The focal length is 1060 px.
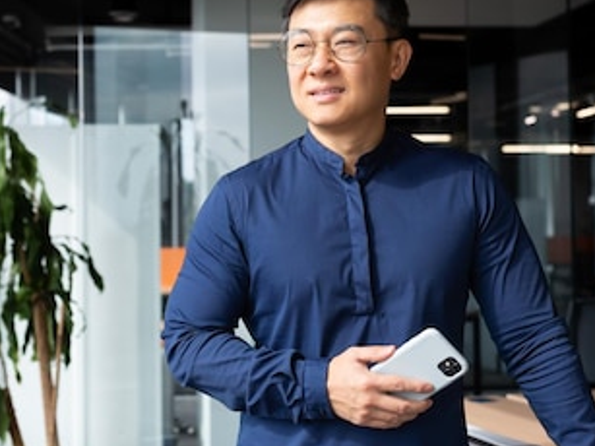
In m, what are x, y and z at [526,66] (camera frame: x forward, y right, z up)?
(6.01, 1.26, 0.86)

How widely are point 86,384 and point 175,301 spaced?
12.5 feet

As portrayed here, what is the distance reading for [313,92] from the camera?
5.39ft

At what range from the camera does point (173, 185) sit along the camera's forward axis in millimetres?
5372

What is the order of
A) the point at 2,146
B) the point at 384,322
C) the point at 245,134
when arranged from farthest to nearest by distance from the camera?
the point at 245,134 > the point at 2,146 > the point at 384,322

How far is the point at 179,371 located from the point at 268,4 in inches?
160

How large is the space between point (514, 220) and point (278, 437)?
1.66ft

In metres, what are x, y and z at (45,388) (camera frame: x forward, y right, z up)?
(4.48, -1.08, -0.71)

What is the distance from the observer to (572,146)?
6.06m

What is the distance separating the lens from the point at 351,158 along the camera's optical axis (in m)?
1.69

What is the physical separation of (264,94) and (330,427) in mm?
3904

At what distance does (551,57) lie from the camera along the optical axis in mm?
6064

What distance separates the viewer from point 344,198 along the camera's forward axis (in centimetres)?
166

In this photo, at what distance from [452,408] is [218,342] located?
0.38m

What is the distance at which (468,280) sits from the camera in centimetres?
170

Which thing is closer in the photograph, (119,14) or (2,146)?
(2,146)

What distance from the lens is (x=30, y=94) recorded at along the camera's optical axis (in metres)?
5.21

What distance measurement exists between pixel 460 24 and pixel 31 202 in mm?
2644

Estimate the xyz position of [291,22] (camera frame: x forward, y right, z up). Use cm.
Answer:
(169, -1, 32)

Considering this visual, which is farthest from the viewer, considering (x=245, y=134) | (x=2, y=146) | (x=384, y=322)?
(x=245, y=134)

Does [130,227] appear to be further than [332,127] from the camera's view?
Yes

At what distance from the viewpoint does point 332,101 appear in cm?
163

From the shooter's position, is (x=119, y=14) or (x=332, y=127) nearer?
(x=332, y=127)
